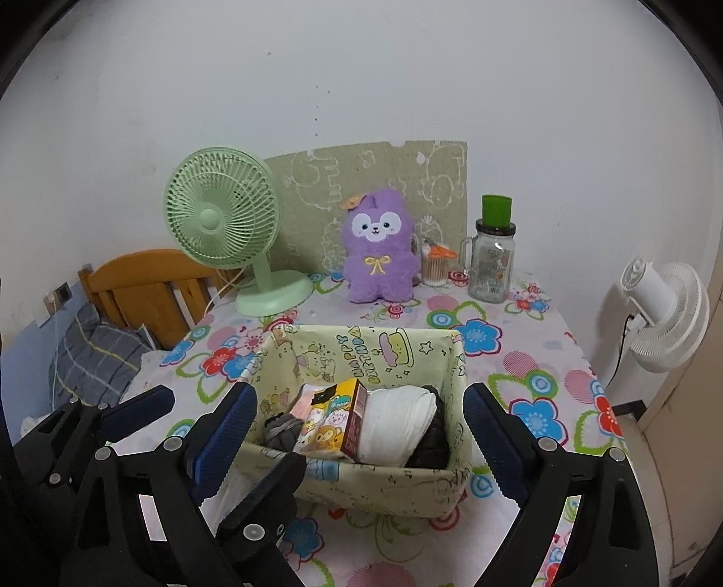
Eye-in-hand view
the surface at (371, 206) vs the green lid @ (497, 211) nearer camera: green lid @ (497, 211)
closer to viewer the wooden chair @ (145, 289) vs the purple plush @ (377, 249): purple plush
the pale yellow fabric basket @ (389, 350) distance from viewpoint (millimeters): 280
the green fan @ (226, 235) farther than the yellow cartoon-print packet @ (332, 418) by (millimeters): 185
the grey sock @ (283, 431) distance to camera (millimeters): 233
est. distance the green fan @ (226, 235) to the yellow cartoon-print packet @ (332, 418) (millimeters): 332
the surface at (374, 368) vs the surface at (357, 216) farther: surface at (357, 216)
